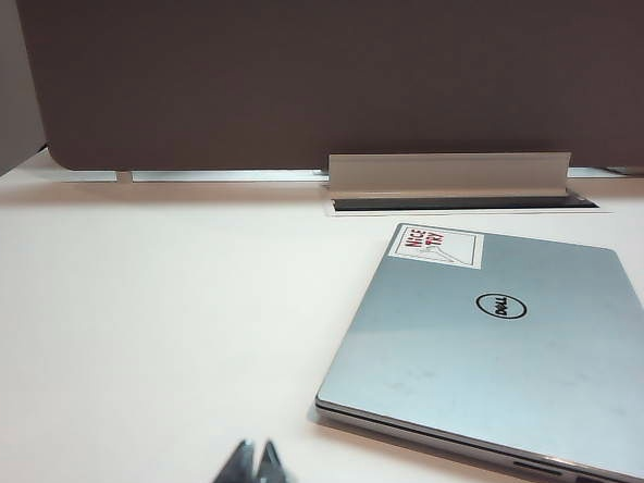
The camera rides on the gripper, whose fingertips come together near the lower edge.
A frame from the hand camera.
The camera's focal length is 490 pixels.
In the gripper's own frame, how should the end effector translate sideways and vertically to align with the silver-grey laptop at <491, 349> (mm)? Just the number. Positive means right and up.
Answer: 146, -157
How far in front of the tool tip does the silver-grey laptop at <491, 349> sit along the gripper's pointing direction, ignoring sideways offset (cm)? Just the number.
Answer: 22.8
